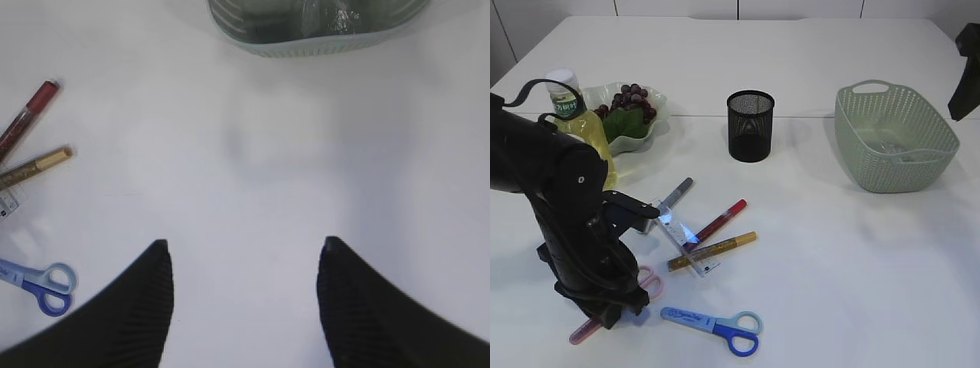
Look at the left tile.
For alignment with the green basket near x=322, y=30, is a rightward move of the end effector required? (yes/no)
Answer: Yes.
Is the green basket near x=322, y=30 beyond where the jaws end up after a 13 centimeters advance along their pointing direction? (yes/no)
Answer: Yes.
